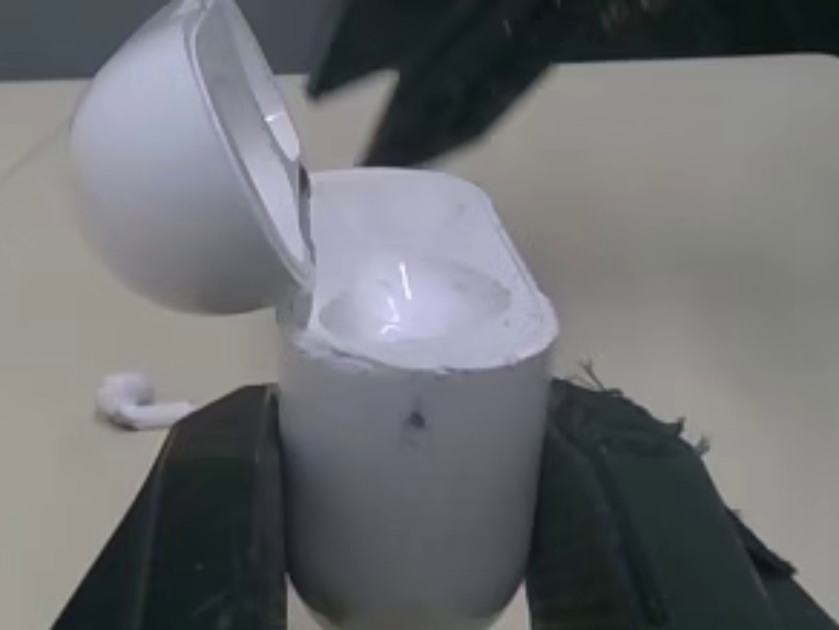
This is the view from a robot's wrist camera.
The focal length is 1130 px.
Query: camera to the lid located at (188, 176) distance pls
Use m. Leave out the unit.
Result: 0.081
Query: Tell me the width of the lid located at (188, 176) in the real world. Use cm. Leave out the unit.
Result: 1.8
